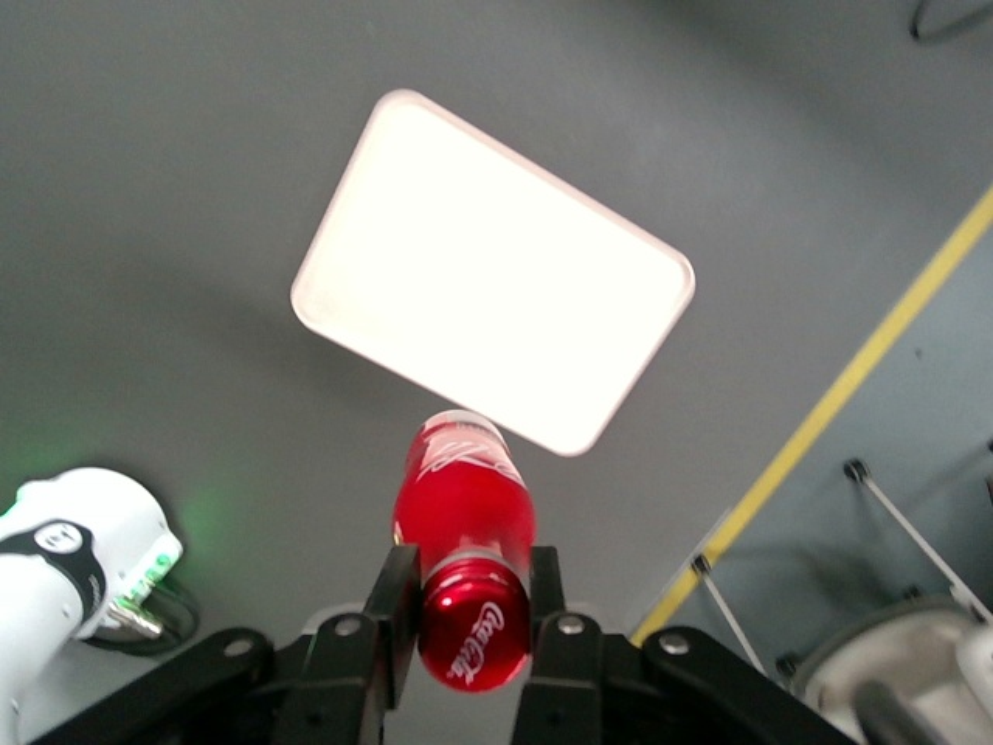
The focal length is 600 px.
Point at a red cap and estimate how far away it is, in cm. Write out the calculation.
Location: (474, 644)
Endpoints: (474, 556), (474, 691)
Span in the image = 691 - 556 = 135 px
Real span ≈ 3.0 cm
Depth = focal length × real span / span in the image = 600 × 3.0 / 135 = 13.3 cm
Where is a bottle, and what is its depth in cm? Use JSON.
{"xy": [463, 508], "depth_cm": 18.8}
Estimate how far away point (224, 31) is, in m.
0.547
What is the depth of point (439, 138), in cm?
59.1
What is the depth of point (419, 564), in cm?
15.8
